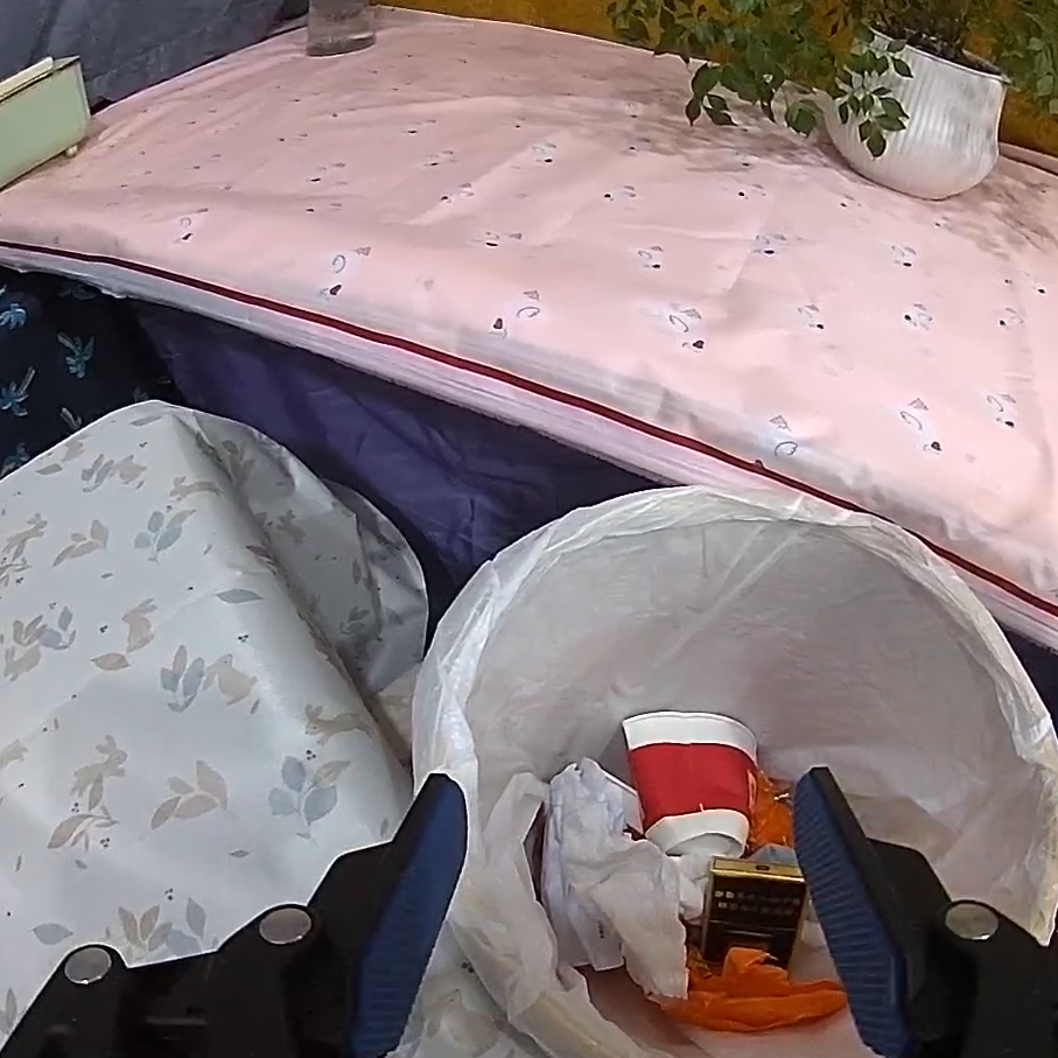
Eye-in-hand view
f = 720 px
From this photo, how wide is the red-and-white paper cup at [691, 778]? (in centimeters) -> 7.4 centimeters
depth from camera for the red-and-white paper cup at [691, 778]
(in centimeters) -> 40.7 centimeters
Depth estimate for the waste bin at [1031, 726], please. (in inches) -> 10.3 inches
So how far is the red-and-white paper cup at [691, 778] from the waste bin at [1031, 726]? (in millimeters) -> 202 millimeters
